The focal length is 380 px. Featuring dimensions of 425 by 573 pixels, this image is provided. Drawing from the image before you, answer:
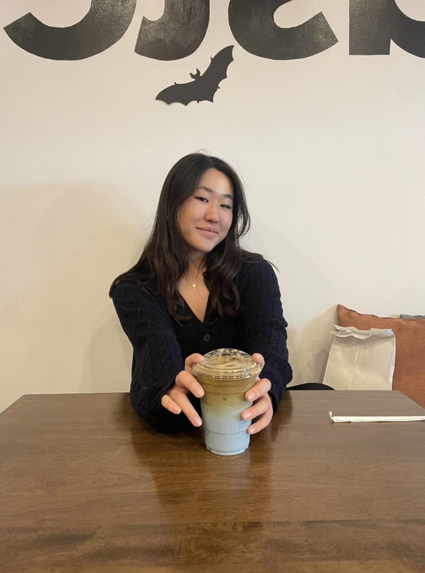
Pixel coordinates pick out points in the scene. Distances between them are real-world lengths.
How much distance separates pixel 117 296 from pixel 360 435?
685mm

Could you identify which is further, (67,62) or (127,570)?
(67,62)

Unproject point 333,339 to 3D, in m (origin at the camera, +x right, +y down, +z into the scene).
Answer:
(0.47, 0.20, 1.45)

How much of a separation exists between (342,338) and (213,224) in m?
0.68

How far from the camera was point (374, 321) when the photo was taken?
1416 millimetres

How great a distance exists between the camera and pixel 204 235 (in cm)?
114

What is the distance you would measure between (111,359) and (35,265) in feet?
1.57

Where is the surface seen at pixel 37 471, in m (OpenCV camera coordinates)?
(-0.28, 0.29, 0.60)

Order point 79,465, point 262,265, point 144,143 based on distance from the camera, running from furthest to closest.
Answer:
point 144,143 > point 262,265 > point 79,465

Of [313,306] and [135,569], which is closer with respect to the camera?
[135,569]

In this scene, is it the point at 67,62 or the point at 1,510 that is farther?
the point at 67,62

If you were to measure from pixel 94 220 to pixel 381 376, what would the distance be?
3.95 ft

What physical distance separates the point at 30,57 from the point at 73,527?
154 cm

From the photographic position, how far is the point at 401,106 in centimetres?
144

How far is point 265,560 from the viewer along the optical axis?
1.37ft

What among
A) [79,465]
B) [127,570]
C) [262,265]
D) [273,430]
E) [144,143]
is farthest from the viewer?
[144,143]

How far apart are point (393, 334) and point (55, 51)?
158cm

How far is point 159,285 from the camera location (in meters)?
1.10

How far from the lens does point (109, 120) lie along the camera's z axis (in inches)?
55.7

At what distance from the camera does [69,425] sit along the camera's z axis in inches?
29.5

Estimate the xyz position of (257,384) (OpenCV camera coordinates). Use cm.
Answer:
(8, 18, 68)

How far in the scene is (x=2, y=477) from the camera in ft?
1.92

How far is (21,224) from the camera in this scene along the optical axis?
146 cm
